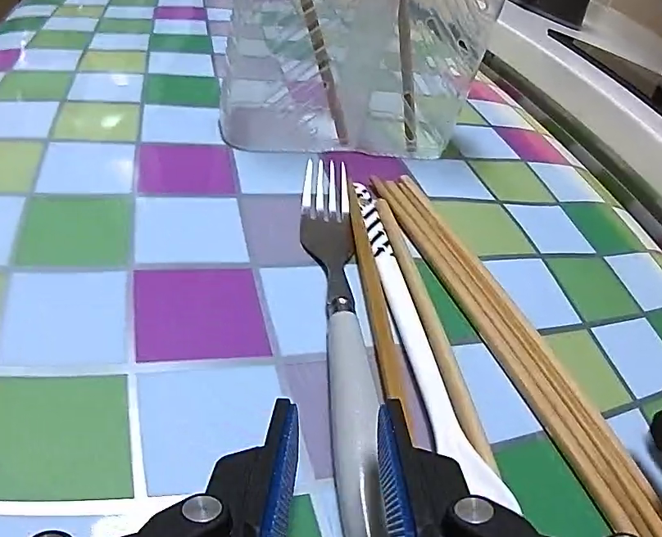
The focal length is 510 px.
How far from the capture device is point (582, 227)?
28.9cm

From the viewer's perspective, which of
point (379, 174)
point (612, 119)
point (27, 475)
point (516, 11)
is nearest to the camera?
point (27, 475)

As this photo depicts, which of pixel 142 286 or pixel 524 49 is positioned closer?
pixel 142 286

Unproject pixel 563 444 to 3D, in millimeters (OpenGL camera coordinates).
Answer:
(86, -65, -164)

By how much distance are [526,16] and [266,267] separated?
0.625 meters

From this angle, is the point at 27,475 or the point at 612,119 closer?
the point at 27,475

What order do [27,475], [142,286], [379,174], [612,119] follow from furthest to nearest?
[612,119]
[379,174]
[142,286]
[27,475]

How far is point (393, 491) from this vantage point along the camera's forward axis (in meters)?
0.092

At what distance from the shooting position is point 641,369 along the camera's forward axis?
20.7cm

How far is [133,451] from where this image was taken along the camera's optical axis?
134 millimetres

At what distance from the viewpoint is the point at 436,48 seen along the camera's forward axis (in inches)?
10.11

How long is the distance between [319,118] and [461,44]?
0.092 meters

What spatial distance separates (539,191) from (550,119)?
178mm

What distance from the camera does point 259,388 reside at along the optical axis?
16.1 centimetres

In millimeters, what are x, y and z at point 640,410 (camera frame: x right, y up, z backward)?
(138, -62, -188)

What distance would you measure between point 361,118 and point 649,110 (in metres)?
0.330

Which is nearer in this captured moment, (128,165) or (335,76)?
(128,165)

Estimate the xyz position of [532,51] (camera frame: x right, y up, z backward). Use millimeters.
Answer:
(203, 223, -449)

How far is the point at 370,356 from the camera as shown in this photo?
181 millimetres

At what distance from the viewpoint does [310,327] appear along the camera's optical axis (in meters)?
0.186

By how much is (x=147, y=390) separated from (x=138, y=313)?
33 mm

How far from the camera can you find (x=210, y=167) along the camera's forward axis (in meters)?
0.248

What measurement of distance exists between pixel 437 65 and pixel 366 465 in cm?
22.0
